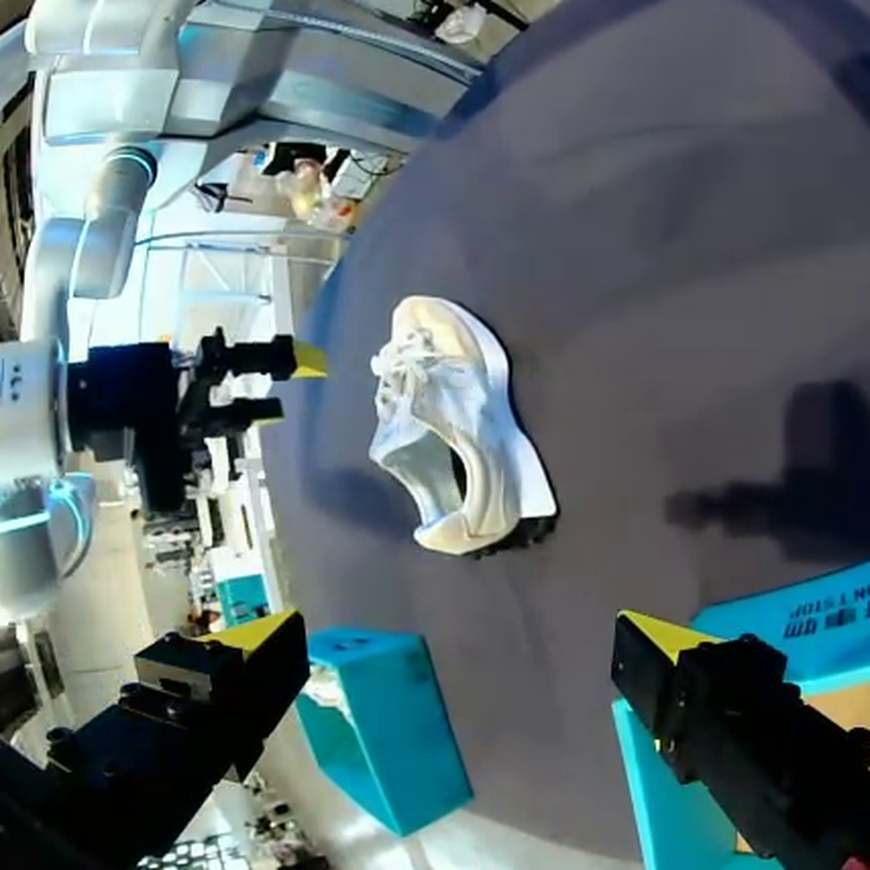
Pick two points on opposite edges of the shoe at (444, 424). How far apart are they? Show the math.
Physical size ≈ 14.1 cm
Edge pixels: (369, 450), (509, 403)
Apparent size = √((509 − 369)² + (450 − 403)²) = 148 px
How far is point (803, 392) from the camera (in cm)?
21.5
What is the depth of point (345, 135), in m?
0.743
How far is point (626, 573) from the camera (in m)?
0.333
